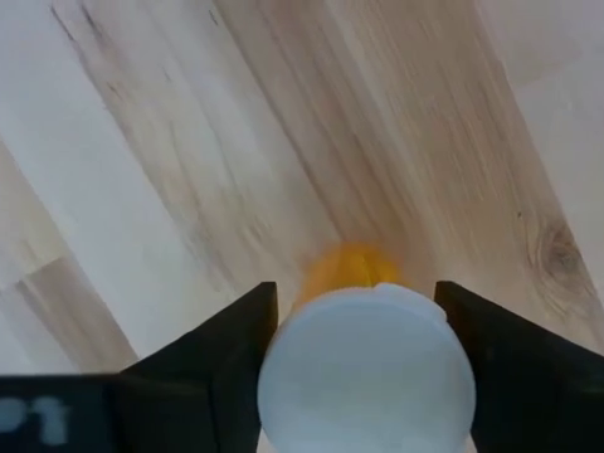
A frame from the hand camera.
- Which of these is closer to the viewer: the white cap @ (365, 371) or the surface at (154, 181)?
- The white cap @ (365, 371)
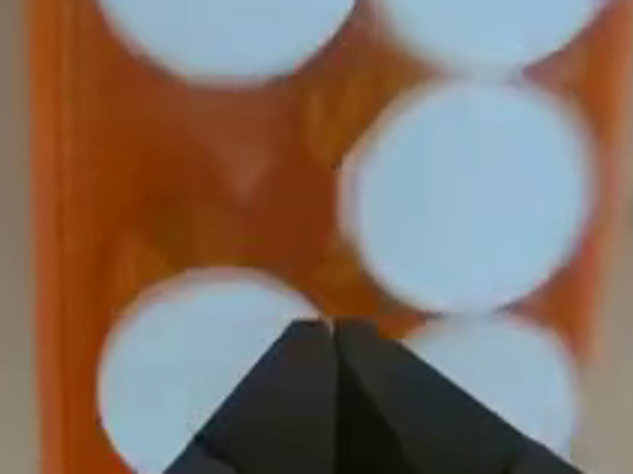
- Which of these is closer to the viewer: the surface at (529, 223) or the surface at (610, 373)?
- The surface at (529, 223)
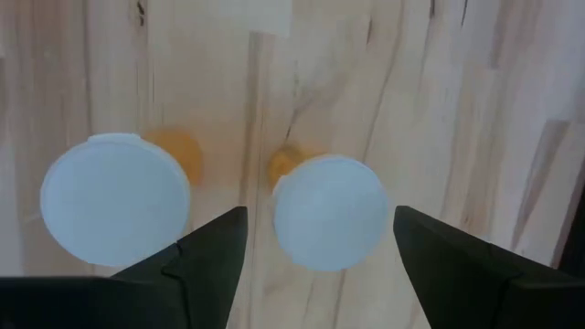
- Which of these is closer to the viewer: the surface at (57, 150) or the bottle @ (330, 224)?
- The bottle @ (330, 224)
